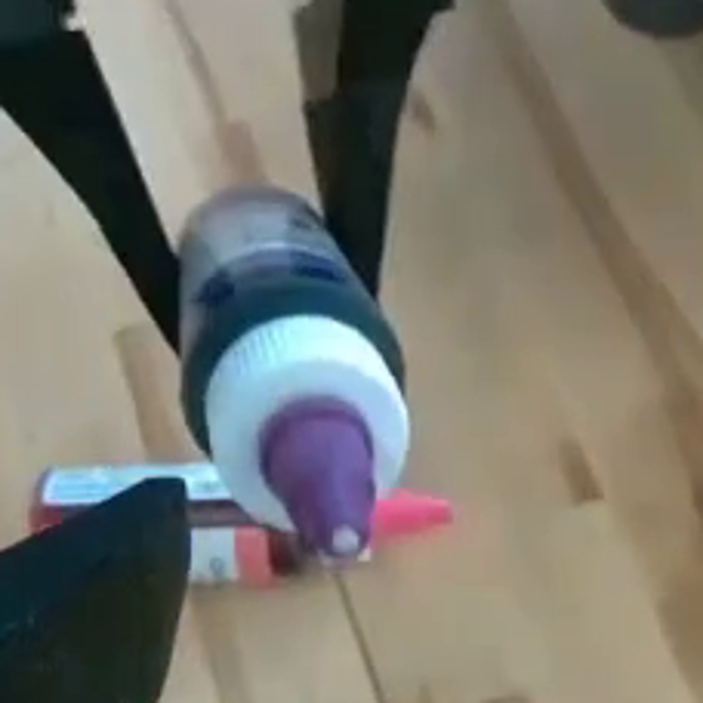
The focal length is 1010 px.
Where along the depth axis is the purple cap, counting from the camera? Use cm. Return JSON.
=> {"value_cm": 13.0}
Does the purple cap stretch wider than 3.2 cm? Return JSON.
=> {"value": false}
